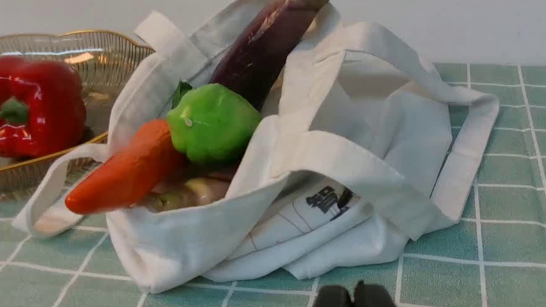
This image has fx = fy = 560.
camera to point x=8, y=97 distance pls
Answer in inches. 17.2 inches
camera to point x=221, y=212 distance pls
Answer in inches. 12.0 inches
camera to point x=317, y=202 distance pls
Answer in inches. 12.8 inches
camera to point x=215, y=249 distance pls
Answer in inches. 12.6 inches
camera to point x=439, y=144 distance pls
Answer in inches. 17.1 inches
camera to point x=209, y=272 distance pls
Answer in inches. 13.4 inches
